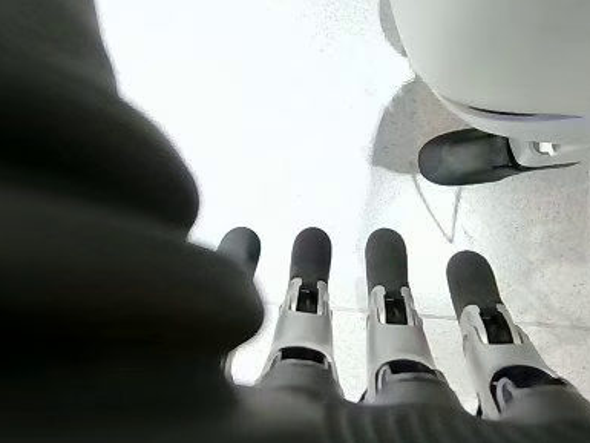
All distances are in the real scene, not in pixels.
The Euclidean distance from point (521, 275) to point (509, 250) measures 3.1 cm.
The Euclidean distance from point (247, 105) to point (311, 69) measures 9.7 cm.
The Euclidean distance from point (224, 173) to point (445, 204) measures 29.2 cm.
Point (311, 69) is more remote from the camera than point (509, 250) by 8.2 cm.
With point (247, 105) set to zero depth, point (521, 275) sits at -10.0 cm.
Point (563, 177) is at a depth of 50.9 cm.
